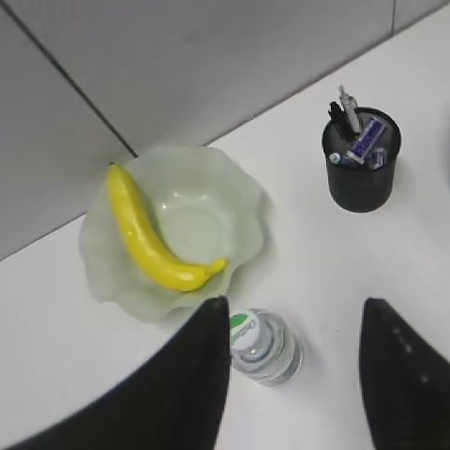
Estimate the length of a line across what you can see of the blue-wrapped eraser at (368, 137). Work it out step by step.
Real span ≈ 5.3 cm
Edges: (354, 160), (379, 120)
Span in the image = √((379 − 354)² + (160 − 120)²) = 47 px
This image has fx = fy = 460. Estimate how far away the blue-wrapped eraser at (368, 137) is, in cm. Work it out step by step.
Distance from the camera = focal length × real span ÷ span in the image = 460 × 5.3 ÷ 47 = 51.9 cm
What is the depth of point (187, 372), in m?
0.08
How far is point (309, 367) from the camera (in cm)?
49.9
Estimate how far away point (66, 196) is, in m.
0.57
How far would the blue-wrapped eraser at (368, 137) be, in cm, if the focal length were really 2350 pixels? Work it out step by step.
Distance from the camera = focal length × real span ÷ span in the image = 2350 × 5.3 ÷ 47 = 265.0 cm
